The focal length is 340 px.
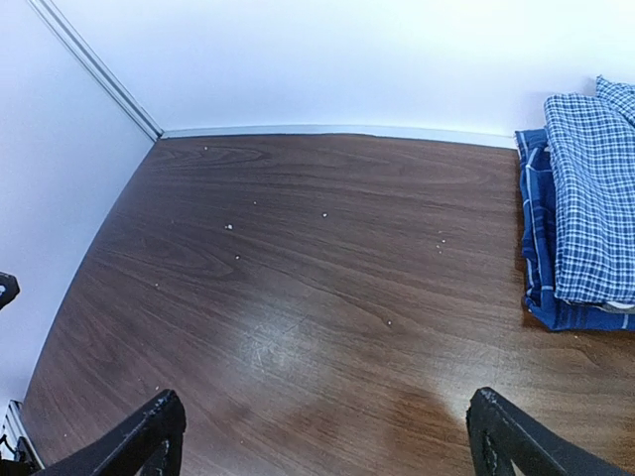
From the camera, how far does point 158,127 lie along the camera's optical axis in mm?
706

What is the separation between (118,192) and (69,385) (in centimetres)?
41.9

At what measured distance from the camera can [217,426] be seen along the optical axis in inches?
12.23

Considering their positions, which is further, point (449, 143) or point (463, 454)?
point (449, 143)

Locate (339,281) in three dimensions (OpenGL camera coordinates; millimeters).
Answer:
(18, -47, -352)

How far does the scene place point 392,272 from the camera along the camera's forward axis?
0.34 metres

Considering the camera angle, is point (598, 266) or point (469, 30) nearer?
point (598, 266)

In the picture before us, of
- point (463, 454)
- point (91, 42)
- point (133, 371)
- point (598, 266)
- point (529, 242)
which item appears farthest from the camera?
point (91, 42)

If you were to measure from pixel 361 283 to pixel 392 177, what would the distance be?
13.9 cm

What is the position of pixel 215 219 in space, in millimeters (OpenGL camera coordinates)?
(-153, 24, -468)

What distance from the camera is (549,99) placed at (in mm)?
234

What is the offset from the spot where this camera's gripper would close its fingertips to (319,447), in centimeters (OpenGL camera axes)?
(-0.4, -14.1, -17.7)

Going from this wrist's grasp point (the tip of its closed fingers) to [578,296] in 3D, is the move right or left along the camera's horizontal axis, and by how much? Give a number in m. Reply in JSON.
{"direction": "right", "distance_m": 0.168}

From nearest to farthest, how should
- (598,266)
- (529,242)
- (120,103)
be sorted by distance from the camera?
(598,266) < (529,242) < (120,103)

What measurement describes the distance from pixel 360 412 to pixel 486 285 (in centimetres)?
16.7

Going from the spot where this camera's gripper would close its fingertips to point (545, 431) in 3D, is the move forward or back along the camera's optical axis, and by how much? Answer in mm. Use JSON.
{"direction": "back", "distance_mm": 33}

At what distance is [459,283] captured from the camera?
0.997ft

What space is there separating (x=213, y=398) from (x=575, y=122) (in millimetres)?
448

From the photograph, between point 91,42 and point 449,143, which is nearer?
point 449,143

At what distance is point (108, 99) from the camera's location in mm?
599

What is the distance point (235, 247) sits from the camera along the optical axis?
42.7 cm

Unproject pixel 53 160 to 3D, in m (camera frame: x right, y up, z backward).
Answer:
(-0.542, 0.153, -0.515)

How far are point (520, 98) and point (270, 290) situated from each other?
0.37 m

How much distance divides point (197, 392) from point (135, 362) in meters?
0.12

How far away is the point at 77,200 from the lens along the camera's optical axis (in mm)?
571

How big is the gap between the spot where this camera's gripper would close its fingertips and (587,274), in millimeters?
189

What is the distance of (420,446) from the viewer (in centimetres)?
24.2
